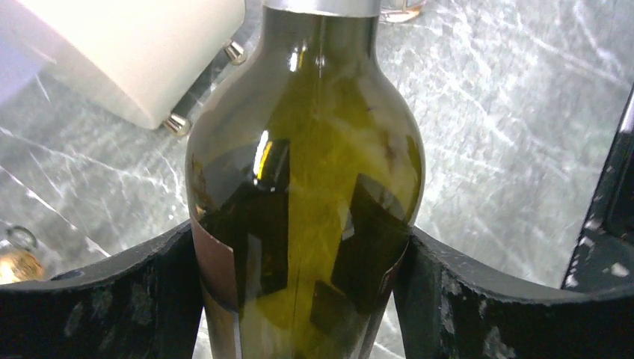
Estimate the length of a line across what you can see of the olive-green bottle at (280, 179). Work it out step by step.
Real size ≈ 6.8 cm
Edge pixels: (187, 179), (423, 179)
Size in the image = 423 − 187 = 236 px
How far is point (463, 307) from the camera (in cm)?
7.7
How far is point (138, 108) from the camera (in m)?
0.303
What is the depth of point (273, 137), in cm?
7.5
